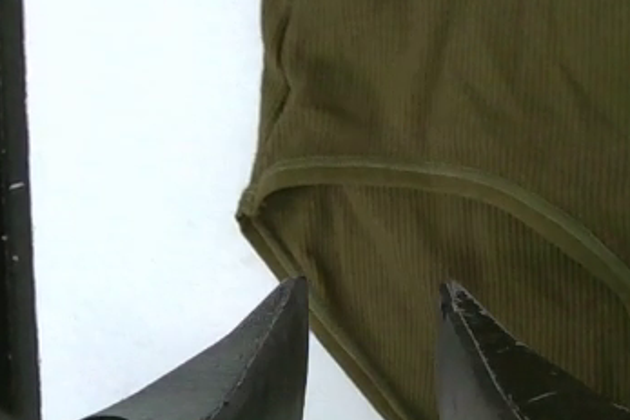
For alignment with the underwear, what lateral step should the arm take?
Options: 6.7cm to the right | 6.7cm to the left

6.7cm to the right

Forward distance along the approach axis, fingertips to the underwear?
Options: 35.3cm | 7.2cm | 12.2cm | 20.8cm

7.2cm

